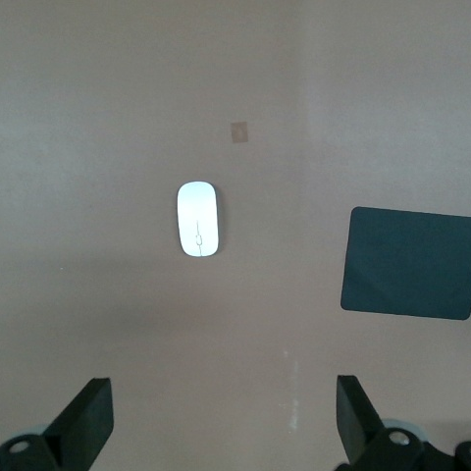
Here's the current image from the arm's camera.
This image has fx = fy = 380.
true width of the mouse at 199,219: 0.059 m
the mouse at 199,219 maximum length: 0.112 m
depth to the mouse at 199,219: 0.572 m
